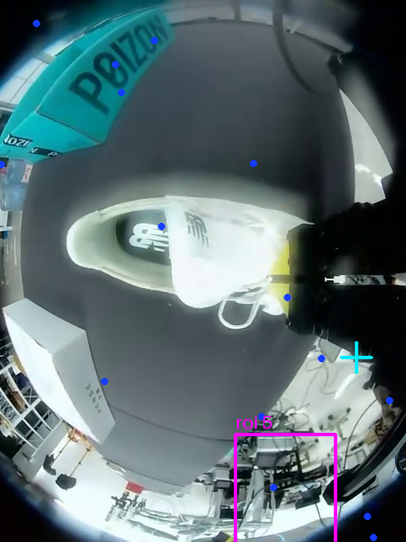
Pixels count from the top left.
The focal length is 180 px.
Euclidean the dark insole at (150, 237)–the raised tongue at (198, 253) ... 91 millimetres
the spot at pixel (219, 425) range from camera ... 302 millimetres
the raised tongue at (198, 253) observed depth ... 115 millimetres
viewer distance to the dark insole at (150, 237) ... 182 millimetres
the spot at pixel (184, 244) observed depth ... 115 millimetres
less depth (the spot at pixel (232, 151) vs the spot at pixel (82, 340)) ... the spot at pixel (232, 151)
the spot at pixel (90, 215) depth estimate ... 128 millimetres
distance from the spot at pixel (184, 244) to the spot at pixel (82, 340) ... 317 millimetres
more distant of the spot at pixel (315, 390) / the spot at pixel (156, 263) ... the spot at pixel (315, 390)
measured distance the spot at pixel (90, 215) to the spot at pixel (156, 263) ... 89 millimetres
